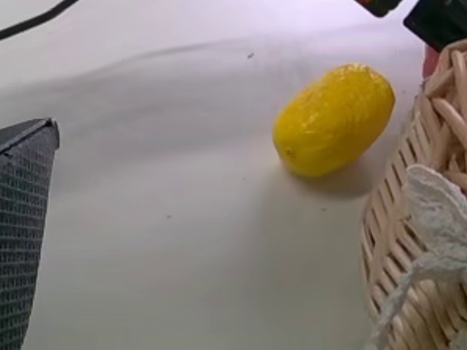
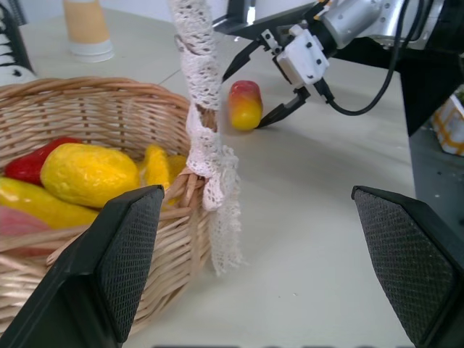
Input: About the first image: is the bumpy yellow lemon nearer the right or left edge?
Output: right
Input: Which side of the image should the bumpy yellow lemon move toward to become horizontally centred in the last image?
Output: right
